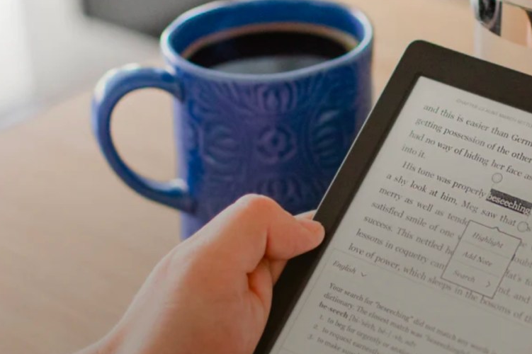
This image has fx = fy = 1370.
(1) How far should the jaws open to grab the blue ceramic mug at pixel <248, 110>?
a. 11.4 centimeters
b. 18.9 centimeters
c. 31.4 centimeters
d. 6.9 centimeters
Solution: a
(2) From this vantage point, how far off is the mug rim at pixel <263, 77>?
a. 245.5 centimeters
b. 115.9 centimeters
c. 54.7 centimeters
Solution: c
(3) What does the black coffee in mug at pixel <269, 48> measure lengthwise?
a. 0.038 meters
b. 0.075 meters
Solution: b
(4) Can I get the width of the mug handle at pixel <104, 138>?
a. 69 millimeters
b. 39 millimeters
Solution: b
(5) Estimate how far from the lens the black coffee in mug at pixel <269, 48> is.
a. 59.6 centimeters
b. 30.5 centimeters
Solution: a
